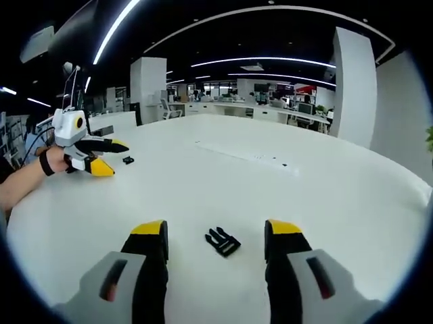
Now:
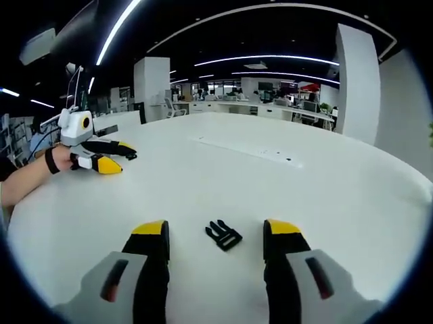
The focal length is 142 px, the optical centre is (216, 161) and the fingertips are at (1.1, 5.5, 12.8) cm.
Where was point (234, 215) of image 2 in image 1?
[232, 222]
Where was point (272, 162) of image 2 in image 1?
[269, 167]
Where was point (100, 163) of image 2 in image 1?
[93, 166]
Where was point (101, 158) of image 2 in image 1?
[94, 161]
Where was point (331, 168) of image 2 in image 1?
[327, 173]
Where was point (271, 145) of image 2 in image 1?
[268, 150]
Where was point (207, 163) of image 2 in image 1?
[204, 169]
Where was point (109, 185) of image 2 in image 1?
[103, 188]
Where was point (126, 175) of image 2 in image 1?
[121, 178]
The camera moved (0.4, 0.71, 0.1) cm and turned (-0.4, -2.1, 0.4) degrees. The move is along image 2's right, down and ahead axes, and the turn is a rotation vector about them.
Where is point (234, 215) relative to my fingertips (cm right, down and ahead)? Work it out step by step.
Match in image 1: (232, 222)
Lens distortion: small
Without the rotation = (232, 222) rotated by (0.4, 2.1, -0.4) degrees = (238, 221)
Parallax in y = 221 - 215 = 6 px, too small to triangulate
Estimated depth ≈ 13.6 cm
Right of the camera ≈ 1.8 cm
Down from the camera ≈ 5.5 cm
From the fingertips = (right, down, depth) - fingertips = (1.8, 5.5, 13.6) - (1.1, 5.5, 12.8) = (0.7, 0.0, 0.8) cm
Would the fingertips close on that exact spot? maybe
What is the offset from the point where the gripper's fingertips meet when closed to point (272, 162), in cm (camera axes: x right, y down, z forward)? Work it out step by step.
Match in image 1: (269, 167)
Lens distortion: small
Without the rotation = (269, 167) rotated by (0.4, 2.1, -0.4) degrees = (275, 166)
Parallax in y = 166 - 162 = 4 px, too small to triangulate
Estimated depth ≈ 24.5 cm
Right of the camera ≈ 10.2 cm
Down from the camera ≈ 0.2 cm
From the fingertips = (right, down, depth) - fingertips = (10.2, 0.2, 24.5) - (1.1, 5.5, 12.8) = (9.1, -5.3, 11.7) cm
Would the fingertips close on that exact spot? no
